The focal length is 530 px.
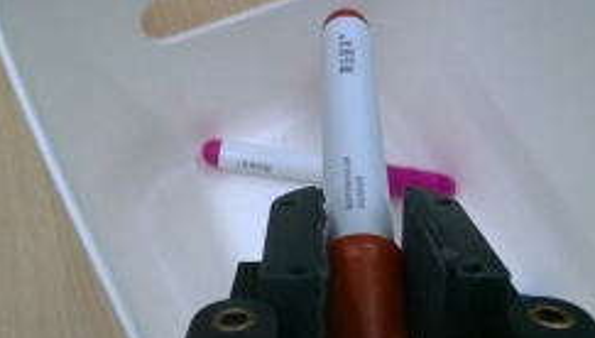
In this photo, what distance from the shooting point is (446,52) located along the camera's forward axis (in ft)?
0.84

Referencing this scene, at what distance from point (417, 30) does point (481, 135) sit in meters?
0.06

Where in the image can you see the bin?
(586, 84)

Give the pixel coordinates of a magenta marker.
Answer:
[258,157]

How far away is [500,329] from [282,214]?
0.04 metres

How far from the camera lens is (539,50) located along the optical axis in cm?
21.4

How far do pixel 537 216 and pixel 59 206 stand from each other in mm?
237

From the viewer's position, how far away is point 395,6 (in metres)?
0.26

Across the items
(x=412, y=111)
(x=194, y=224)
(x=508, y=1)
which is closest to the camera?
(x=508, y=1)

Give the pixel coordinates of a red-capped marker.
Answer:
(356,145)

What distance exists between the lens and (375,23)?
0.897 feet

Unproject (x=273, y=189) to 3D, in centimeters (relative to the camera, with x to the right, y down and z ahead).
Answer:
(-1.3, 1.2, 28.6)

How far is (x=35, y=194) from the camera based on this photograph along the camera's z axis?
0.902 ft

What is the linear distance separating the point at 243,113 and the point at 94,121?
0.09 metres

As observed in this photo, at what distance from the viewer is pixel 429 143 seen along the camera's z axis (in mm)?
295

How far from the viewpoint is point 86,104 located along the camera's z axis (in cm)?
21.1

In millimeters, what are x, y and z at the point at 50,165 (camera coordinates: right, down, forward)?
(-56, -1, 122)

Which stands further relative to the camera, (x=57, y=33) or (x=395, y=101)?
(x=395, y=101)

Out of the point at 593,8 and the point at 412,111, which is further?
the point at 412,111

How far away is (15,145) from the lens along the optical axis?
0.942ft
